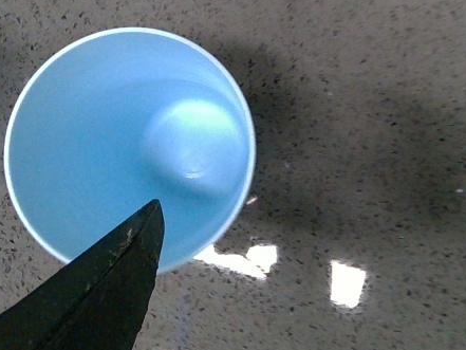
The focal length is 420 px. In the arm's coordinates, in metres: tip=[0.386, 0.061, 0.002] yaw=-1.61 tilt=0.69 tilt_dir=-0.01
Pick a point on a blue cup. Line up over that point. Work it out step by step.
Blue cup: at (178, 112)
Spot straight below the gripper: (314, 199)
Gap right in the picture ≈ -0.068 m
Gap up in the picture ≈ 0.041 m
Picture right, in the arm's axes = (cos(yaw), sin(yaw)) = (cos(-1.61), sin(-1.61)) = (-0.039, -0.999)
Picture up, in the arm's axes = (-sin(yaw), cos(yaw)) = (0.999, -0.039)
Move = gap right × picture right + gap up × picture up = -0.068 × (-0.039, -0.999) + 0.041 × (0.999, -0.039) = (0.044, 0.066) m
New position = tip + move = (0.386, 0.061) + (0.044, 0.066) = (0.430, 0.127) m
Distance to move = √(0.044² + 0.066²) = 0.079 m
Lined up to begin with (within 0.02 m)? 0.079 ≥ 0.02, so no
